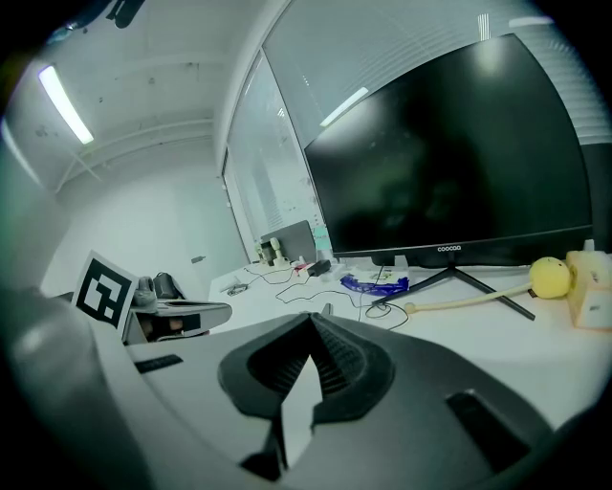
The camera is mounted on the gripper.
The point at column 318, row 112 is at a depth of 0.491 meters.
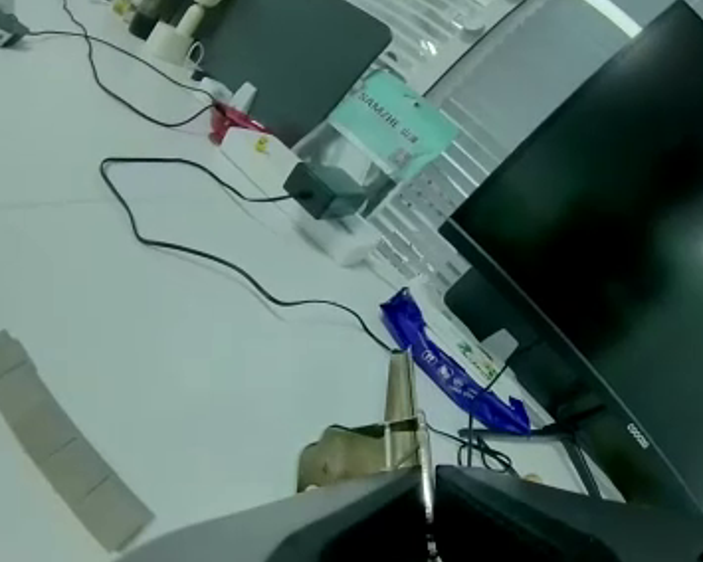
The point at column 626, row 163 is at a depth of 0.178 meters.
